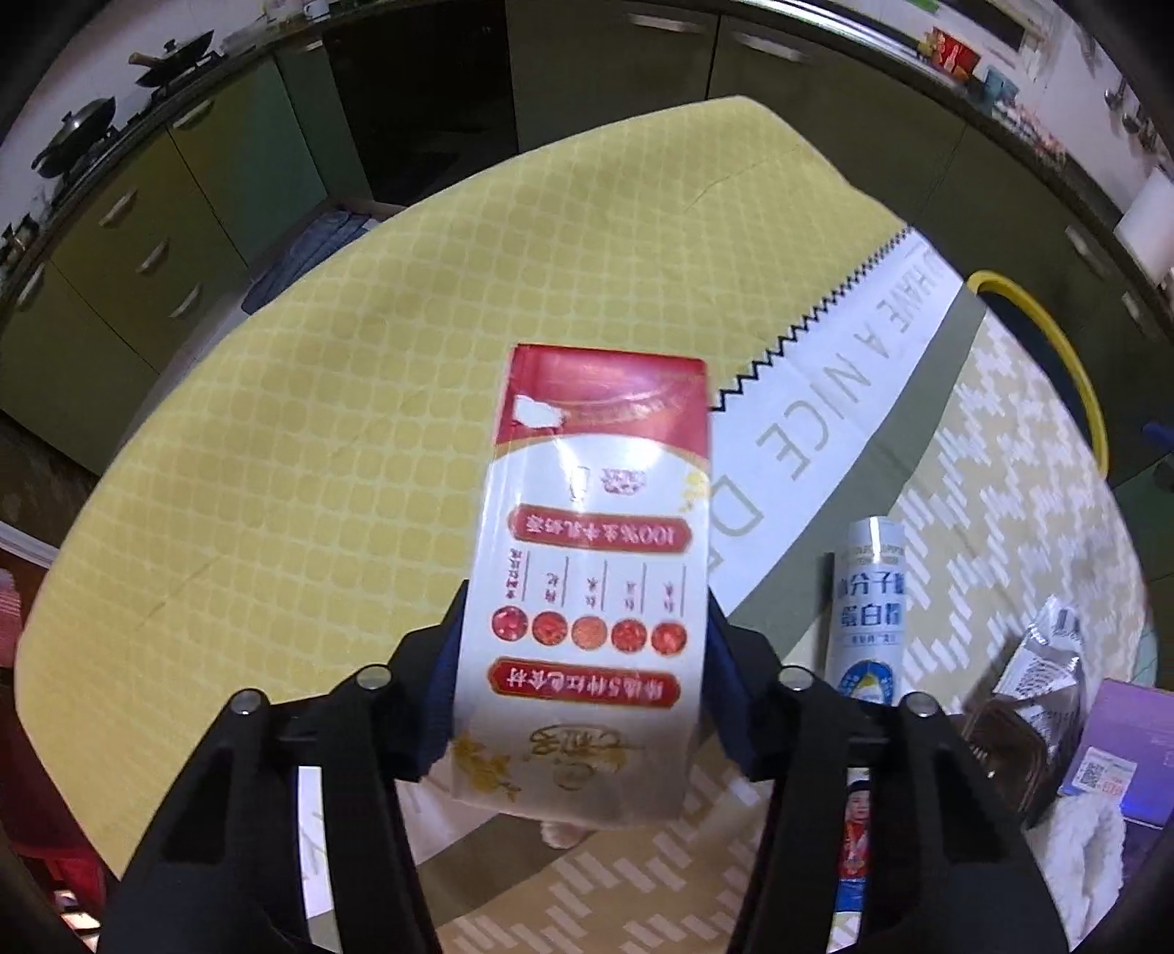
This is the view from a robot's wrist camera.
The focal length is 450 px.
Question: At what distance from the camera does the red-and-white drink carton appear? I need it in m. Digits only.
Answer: 0.096

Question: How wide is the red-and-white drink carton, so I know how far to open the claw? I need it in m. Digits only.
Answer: 0.051

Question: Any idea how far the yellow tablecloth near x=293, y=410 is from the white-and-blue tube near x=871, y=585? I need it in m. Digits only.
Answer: 0.192

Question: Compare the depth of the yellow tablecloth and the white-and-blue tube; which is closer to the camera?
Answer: white-and-blue tube

